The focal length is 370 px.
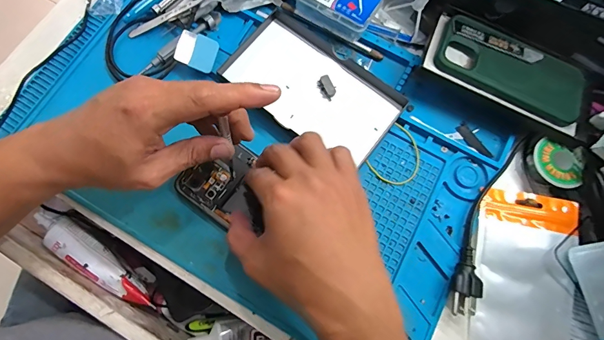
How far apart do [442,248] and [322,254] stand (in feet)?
0.61

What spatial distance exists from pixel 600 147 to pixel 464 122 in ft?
0.37

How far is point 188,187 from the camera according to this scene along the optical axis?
0.36 metres

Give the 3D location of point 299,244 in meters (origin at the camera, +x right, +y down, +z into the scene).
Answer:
(-0.003, 0.049, 0.246)

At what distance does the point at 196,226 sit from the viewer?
13.94 inches

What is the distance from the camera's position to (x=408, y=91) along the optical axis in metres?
0.42

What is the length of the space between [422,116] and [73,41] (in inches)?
15.52

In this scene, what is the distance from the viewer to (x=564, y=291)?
1.228ft

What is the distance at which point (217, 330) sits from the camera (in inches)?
15.28

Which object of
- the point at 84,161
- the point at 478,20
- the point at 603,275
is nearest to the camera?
the point at 84,161

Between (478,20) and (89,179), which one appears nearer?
(89,179)

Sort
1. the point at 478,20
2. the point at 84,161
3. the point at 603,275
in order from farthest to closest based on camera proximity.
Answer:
the point at 478,20 → the point at 603,275 → the point at 84,161

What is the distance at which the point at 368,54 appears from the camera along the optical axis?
422mm

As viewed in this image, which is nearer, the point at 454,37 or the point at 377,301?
the point at 377,301

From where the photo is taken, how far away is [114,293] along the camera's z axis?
0.38 m

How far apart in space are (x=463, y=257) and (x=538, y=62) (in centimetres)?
22.1

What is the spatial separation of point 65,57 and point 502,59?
46.9 centimetres

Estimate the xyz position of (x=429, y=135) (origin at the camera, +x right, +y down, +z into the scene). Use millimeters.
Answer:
(132, -38, 408)

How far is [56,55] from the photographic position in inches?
14.63

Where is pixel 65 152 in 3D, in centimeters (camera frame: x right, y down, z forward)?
(-17.0, -1.2, 24.6)

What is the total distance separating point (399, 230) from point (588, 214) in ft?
0.60

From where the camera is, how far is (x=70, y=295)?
13.51 inches

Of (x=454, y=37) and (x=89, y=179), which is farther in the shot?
(x=454, y=37)
